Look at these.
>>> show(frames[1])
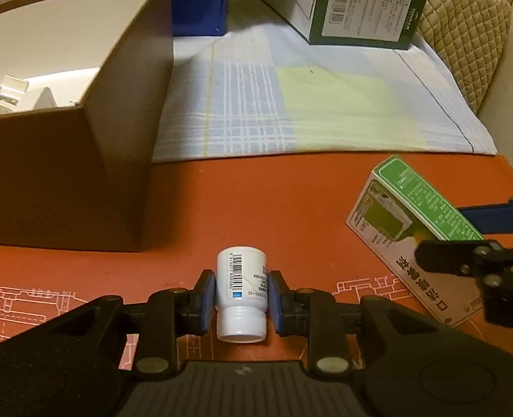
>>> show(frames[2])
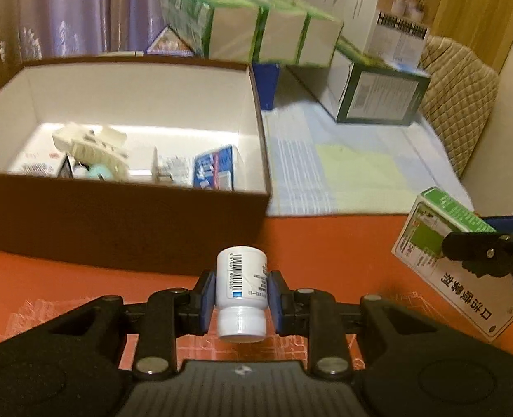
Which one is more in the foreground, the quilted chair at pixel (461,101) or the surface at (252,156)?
surface at (252,156)
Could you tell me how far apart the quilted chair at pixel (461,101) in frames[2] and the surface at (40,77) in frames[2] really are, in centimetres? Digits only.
99.8
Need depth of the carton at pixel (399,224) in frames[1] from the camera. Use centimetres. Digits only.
17.7
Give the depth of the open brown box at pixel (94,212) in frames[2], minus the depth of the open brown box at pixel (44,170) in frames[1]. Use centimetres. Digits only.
9.4
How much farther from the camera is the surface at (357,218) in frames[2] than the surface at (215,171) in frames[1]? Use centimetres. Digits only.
14.4
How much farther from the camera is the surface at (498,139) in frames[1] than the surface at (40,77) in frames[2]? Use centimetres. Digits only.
36.2
